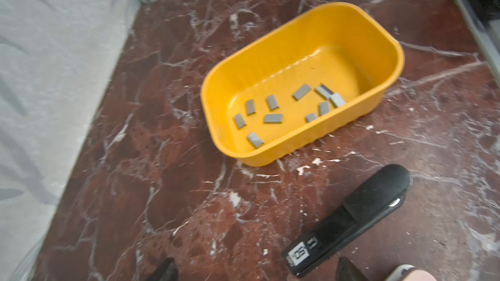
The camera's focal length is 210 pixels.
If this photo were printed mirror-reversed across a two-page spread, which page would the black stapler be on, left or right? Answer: left
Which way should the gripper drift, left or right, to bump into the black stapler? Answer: right
